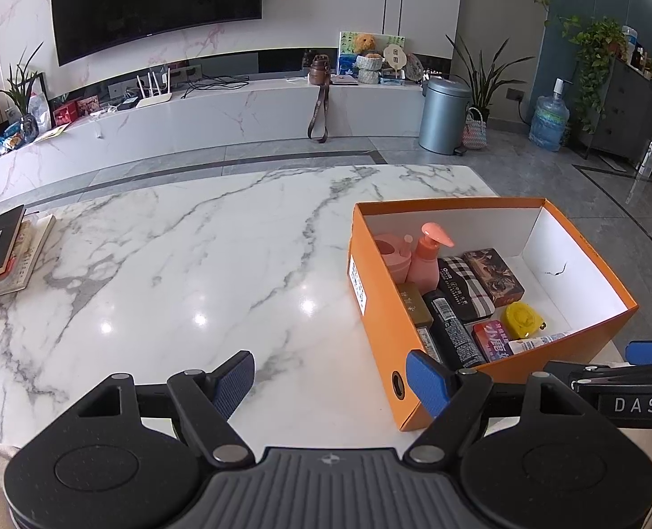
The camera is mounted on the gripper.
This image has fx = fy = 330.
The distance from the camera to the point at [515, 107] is 208.4 centimetres.
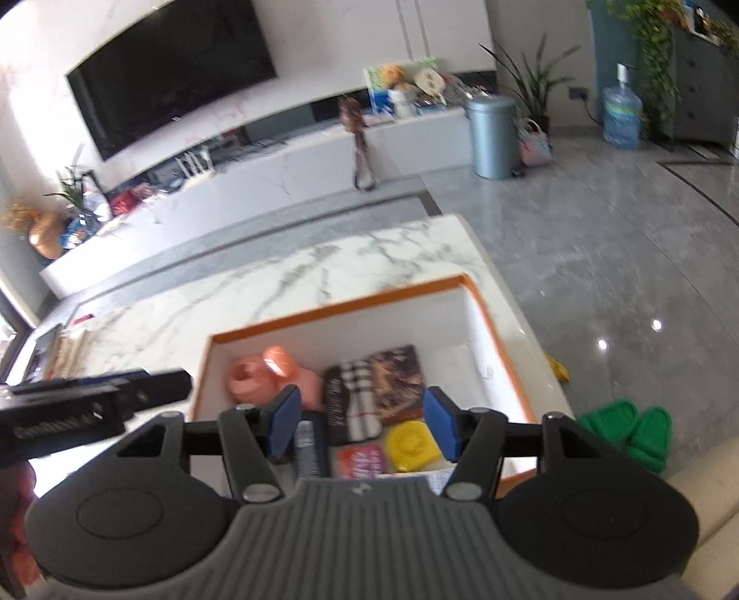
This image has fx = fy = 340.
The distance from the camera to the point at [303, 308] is 54.9 centimetres.
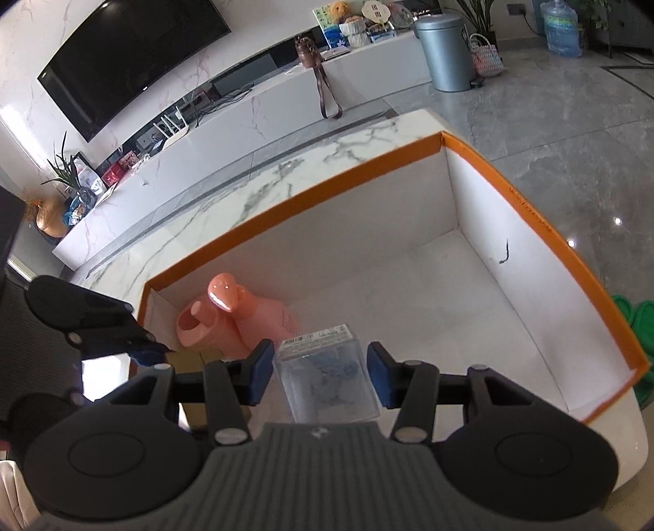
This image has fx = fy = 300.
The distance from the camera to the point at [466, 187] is 21.3 centimetres.
